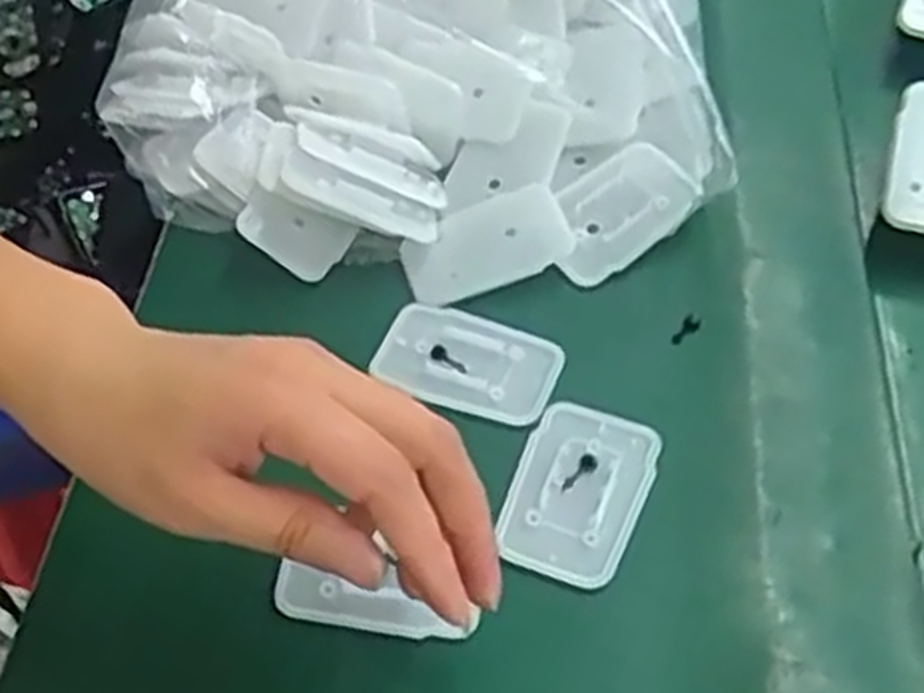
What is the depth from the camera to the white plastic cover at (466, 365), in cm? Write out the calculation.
Edges: (384, 337), (552, 393)
Actual size across the line of sight ~ 7.0 cm
Size in pixels = sqrt((552 - 384)**2 + (393 - 337)**2) = 177 px
Focal length ~ 1130 px
Depth = focal length * actual size / size in pixels = 1130 * 7.0 / 177 = 44.7 cm
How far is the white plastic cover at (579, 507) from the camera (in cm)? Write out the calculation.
Edges: (607, 413), (545, 576)
Actual size across the line of sight ~ 6.3 cm
Size in pixels = sqrt((607 - 545)**2 + (576 - 413)**2) = 174 px
Depth = focal length * actual size / size in pixels = 1130 * 6.3 / 174 = 40.9 cm
